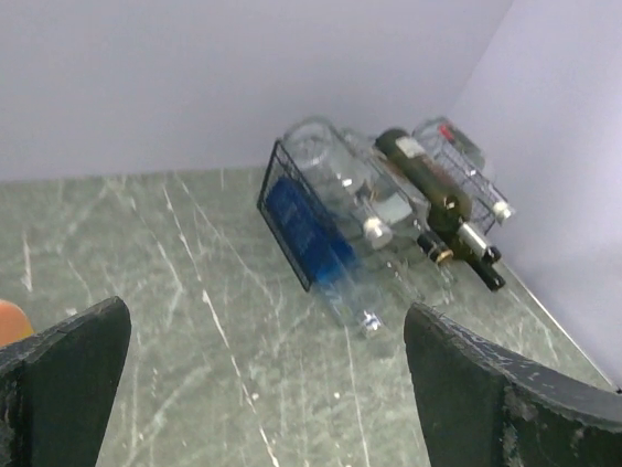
### With the point at (544, 425) as zero, what's the depth of the point at (87, 13) in inches?
21.5 inches

### Which is closest to the camera between the point at (309, 413) and the point at (227, 174)?
the point at (309, 413)

### What is the depth value of the point at (476, 112) in inches?
41.1 inches

### Can you tell how far the point at (613, 149) is from the camera in inches?
32.4 inches

### how far between the point at (227, 174) and the point at (544, 425)
Use inches.
33.7 inches

### Give me the depth of the point at (341, 263). Use inches.
28.4 inches

